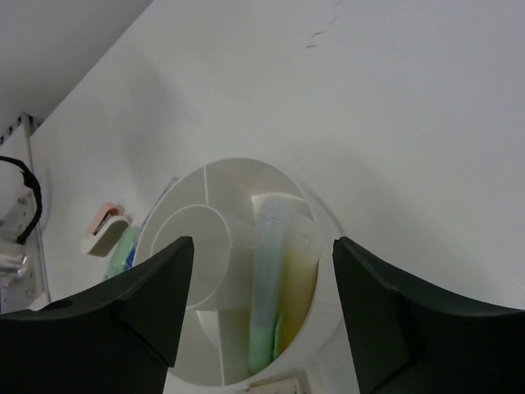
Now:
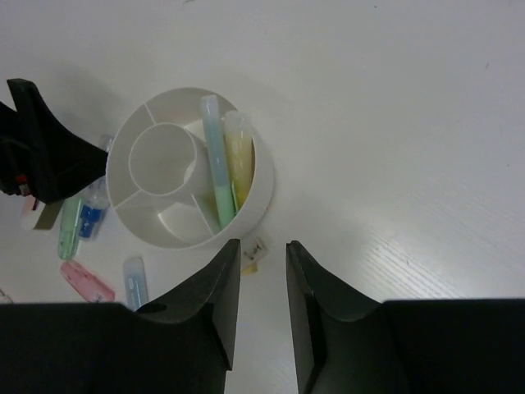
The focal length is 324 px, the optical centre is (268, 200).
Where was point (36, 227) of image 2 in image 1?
[91, 252]
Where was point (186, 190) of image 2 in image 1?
[208, 306]
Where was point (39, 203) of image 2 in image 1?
[102, 228]
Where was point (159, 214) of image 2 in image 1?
hidden
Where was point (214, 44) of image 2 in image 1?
[322, 99]
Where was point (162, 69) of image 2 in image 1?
[256, 116]
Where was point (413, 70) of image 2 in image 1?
out of view
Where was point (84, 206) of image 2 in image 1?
[133, 249]
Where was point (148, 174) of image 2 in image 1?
hidden
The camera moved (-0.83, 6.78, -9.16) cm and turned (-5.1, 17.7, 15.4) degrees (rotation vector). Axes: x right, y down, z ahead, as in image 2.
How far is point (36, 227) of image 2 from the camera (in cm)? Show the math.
Match in image 1: (91, 252)
Lens distortion: small
Corrected for the turn = (91, 252) rotated by (5.1, -17.7, -15.4) degrees = (-40, 303)
Shift in x = -40 - 36 = -76 px
Pixels from centre = -40 - 268 = -308 px
Depth = (focal length * move right - pixels from centre * move ahead) / shift = (324 * (-0.83) - (-308) * (-9.16)) / (-76) = (-268.92 - 2821.28) / (-76) = -3090.2 / (-76) = 40.7 cm
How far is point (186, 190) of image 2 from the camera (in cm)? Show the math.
Match in image 1: (208, 306)
Lens distortion: small
Corrected for the turn = (208, 306) rotated by (5.1, -17.7, -15.4) degrees = (130, 310)
Shift in y = 310 - 190 = 120 px
Pixels from centre = 310 - 200 = 110 px
Depth = (focal length * move down - pixels from centre * move ahead) / shift = (324 * 6.78 - 110 * (-9.16)) / 120 = (2196.72 - (-1007.6)) / 120 = 3204.32 / 120 = 26.7 cm
